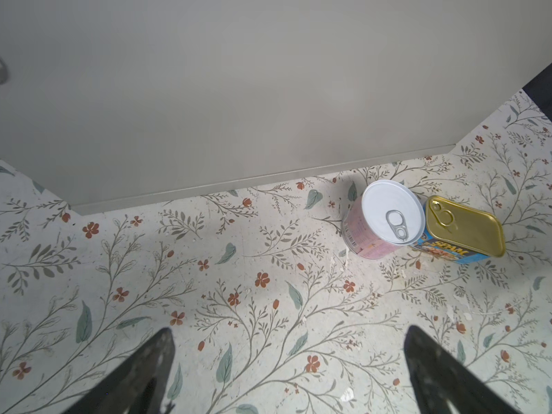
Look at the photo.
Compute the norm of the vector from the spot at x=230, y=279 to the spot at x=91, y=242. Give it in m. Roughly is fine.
In the real scene, the spot at x=230, y=279 and the spot at x=91, y=242 are separated by 0.16 meters, point to point.

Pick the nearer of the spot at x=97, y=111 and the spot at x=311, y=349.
For the spot at x=97, y=111 versus the spot at x=311, y=349, closer to the camera is the spot at x=97, y=111.

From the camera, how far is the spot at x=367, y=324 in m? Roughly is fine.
In this image, the depth of the spot at x=367, y=324 is roughly 0.26 meters.

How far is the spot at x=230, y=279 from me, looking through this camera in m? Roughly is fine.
The scene depth at the spot at x=230, y=279 is 0.26 meters.

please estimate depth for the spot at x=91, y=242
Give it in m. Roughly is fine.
The spot at x=91, y=242 appears at a camera distance of 0.26 meters.

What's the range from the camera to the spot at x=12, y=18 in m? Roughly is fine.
The spot at x=12, y=18 sits 0.12 meters from the camera.

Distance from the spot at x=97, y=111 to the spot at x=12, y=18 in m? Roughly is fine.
Taking depth into account, the spot at x=12, y=18 and the spot at x=97, y=111 are 0.06 meters apart.

